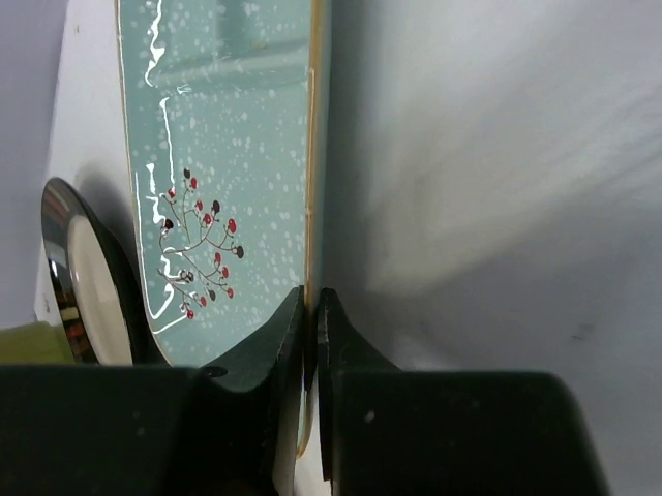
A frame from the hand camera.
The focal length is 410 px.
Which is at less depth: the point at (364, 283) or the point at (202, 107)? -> point at (364, 283)
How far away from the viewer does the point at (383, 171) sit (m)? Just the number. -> 0.129
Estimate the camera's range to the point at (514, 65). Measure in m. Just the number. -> 0.096
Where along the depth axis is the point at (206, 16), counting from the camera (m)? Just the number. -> 0.168
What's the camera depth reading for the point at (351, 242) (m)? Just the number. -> 0.145
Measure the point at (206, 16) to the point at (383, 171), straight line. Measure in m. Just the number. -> 0.107
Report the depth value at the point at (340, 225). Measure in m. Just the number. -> 0.147
